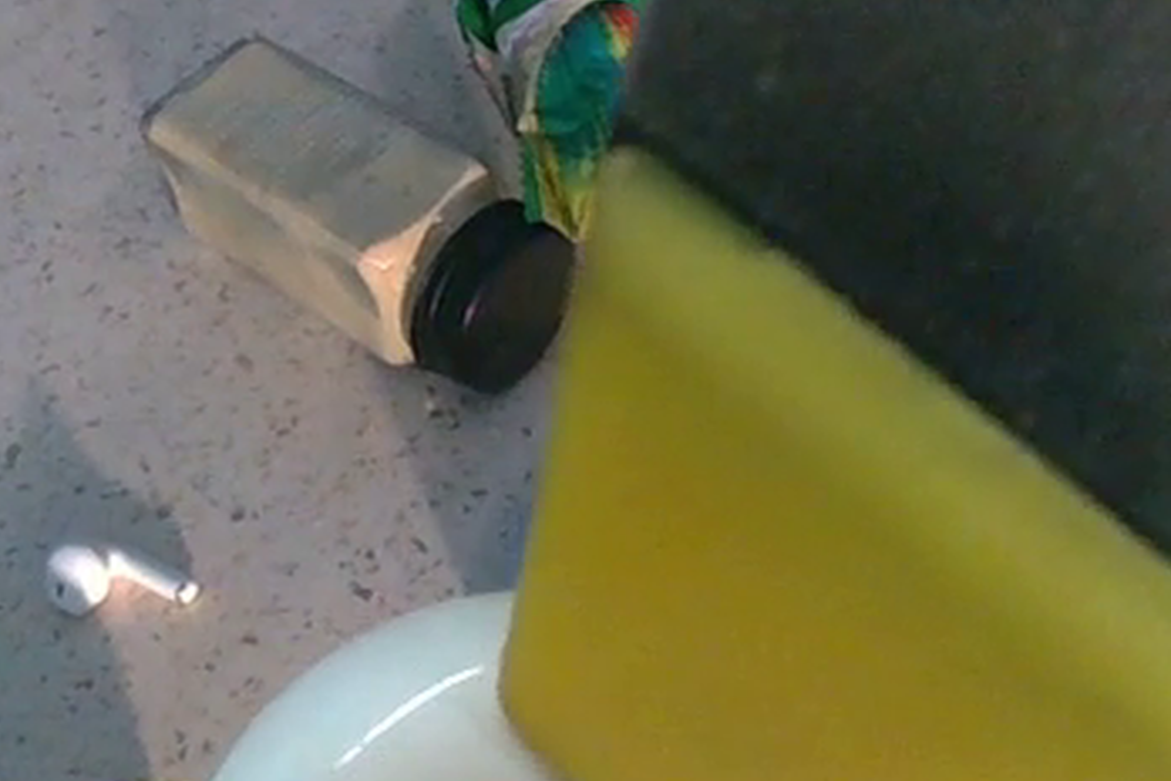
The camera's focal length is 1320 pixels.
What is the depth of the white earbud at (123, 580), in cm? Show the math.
True size ≈ 3.1 cm
Opposite edges: (48, 580), (193, 580)
Size in pixels = 193 - 48 = 145 px
Depth = focal length × true size / size in pixels = 1320 × 3.1 / 145 = 28.2 cm
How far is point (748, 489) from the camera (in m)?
0.05
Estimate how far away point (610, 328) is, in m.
0.05
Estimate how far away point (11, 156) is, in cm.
37.6
